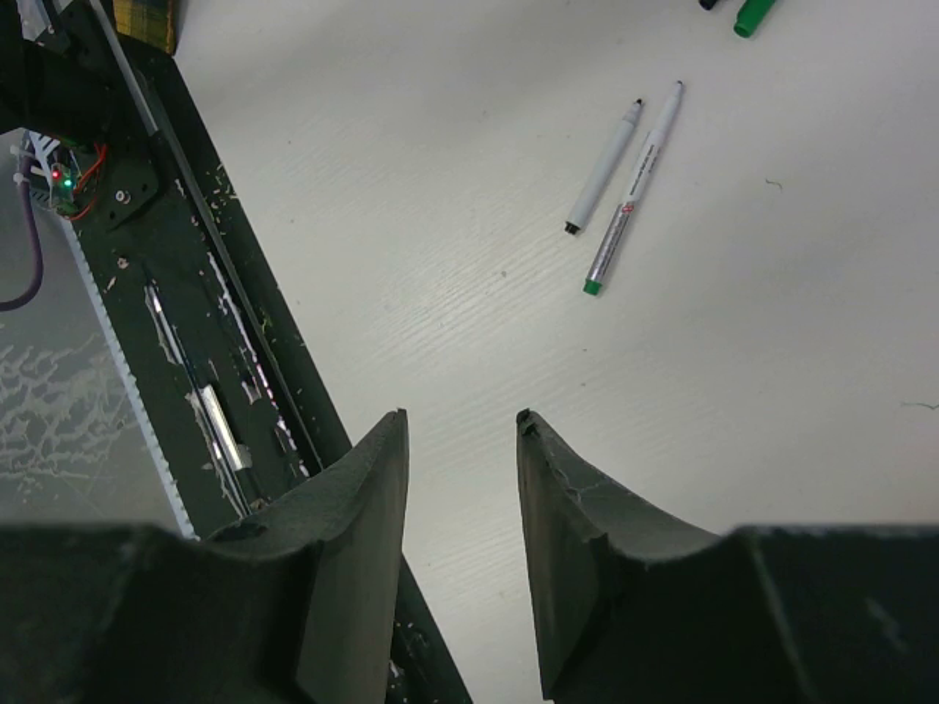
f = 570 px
Prompt: How far ahead of your fingertips is the white pen at column 656, row 138, counting only the way the gripper faces, in millimeters? Leave out the unit.
Response: 221

Prompt: Identify whether the white pen at column 656, row 138 is left or right of the gripper in the image.
Response: right

